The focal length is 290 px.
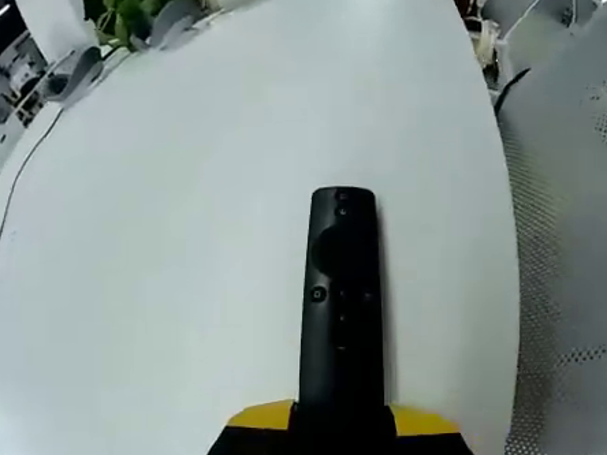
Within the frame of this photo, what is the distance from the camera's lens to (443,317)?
13.2 centimetres

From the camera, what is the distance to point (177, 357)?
148 mm

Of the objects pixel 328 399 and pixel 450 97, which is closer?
pixel 328 399

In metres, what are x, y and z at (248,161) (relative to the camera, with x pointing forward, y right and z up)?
(0.208, -0.041, 0.049)

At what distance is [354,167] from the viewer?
187mm

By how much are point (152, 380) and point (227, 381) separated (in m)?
0.055

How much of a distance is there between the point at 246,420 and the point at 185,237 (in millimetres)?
134

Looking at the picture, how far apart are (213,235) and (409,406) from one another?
15.2cm

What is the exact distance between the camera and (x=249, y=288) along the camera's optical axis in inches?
6.30

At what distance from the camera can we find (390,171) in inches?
7.13

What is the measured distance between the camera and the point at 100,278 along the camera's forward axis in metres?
0.188

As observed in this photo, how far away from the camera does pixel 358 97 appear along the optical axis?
225 mm

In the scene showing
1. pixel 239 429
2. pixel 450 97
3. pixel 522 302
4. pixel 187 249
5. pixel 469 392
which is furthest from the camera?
pixel 450 97

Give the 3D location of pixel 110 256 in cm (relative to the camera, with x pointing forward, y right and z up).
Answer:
(19.5, -15.8, -1.8)

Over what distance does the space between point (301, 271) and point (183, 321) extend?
0.259 feet

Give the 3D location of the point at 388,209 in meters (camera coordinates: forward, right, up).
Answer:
(0.168, 0.051, 0.011)

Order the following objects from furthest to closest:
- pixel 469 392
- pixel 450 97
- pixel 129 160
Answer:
pixel 129 160 → pixel 450 97 → pixel 469 392

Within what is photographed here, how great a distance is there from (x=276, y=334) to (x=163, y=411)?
9.1 centimetres

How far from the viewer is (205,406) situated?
13.2 centimetres

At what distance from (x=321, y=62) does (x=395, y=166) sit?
6.32 inches

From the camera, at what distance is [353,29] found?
0.993ft

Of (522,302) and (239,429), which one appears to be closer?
(239,429)

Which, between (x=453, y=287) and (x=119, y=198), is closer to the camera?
(x=453, y=287)
